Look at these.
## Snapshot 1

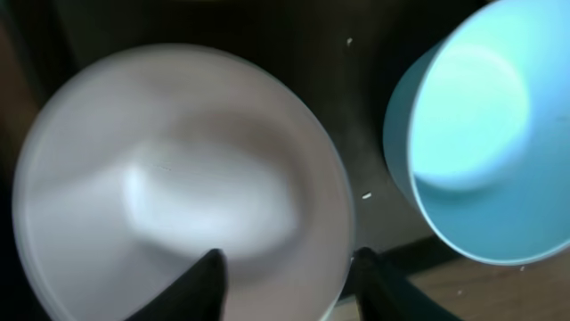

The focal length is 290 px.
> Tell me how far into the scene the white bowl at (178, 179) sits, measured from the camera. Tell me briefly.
Somewhere near 0.16 m.
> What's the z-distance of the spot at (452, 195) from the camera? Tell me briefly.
0.17 m or so.
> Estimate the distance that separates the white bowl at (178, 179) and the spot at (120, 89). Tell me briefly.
Best guess: 0.05 m.
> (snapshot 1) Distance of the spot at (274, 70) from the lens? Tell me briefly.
Roughly 0.15 m.
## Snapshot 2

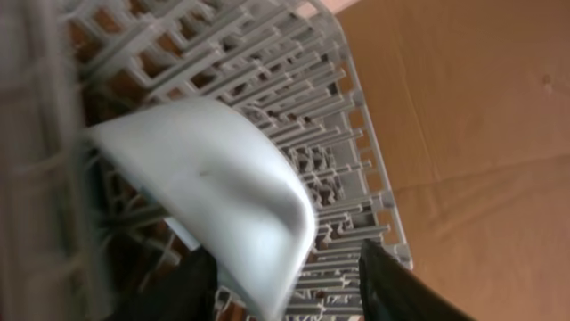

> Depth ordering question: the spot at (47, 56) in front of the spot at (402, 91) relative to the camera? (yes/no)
Yes
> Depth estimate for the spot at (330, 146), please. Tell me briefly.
0.55 m or so.
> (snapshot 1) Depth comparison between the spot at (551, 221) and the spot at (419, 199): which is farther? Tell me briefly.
The spot at (551, 221) lies farther out.
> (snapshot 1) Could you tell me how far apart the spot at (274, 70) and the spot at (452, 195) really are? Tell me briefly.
~0.13 m
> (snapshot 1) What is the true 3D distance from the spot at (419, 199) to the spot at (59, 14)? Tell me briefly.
Around 0.18 m, point to point.
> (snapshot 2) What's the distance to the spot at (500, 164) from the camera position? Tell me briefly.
Around 0.49 m.
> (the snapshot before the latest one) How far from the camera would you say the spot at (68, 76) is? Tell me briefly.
Roughly 0.13 m.
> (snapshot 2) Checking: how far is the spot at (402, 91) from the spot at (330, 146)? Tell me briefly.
0.19 m
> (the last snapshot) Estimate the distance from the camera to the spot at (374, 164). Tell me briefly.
Around 0.53 m.
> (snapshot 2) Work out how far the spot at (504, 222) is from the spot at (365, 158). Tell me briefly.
They're about 0.26 m apart.
